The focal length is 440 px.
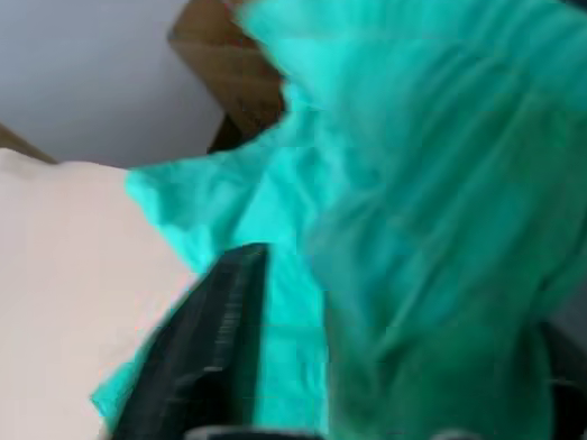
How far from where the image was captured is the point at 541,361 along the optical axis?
68 millimetres

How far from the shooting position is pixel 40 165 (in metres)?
0.498

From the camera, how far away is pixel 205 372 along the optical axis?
6.5 centimetres

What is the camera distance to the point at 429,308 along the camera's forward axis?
6.8 centimetres

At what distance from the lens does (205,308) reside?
77 millimetres

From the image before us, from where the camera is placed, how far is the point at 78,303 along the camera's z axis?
0.355m

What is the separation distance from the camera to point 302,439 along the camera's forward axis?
0.182 feet

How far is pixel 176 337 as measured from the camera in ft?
0.235
